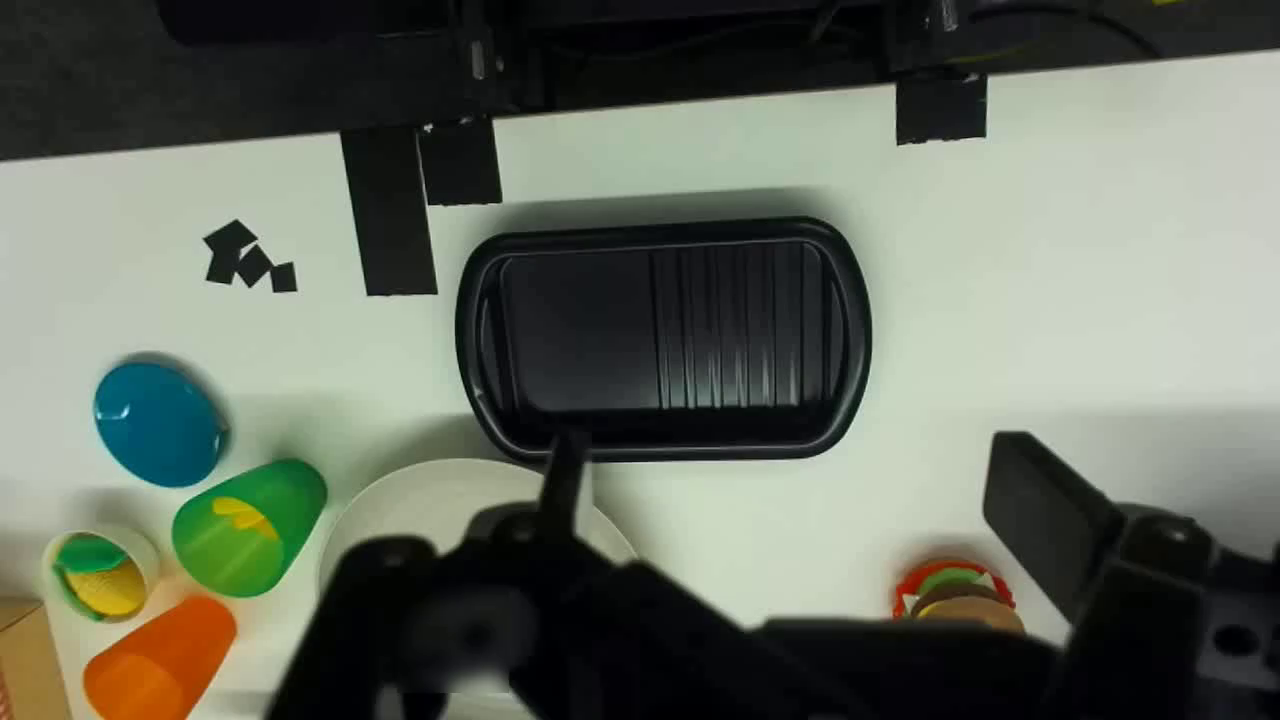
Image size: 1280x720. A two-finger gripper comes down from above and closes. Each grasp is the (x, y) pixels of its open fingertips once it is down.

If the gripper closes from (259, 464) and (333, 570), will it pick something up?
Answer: No

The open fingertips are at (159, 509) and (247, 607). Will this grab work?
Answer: No

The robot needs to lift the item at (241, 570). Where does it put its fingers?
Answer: [[189, 487], [303, 566]]

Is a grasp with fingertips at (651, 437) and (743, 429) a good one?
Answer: No

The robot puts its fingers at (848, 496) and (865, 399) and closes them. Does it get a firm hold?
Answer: No

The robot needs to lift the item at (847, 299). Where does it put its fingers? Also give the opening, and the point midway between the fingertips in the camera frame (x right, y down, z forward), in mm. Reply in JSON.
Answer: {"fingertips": [[689, 478], [698, 382]], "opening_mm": 70, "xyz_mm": [33, 46, 492]}

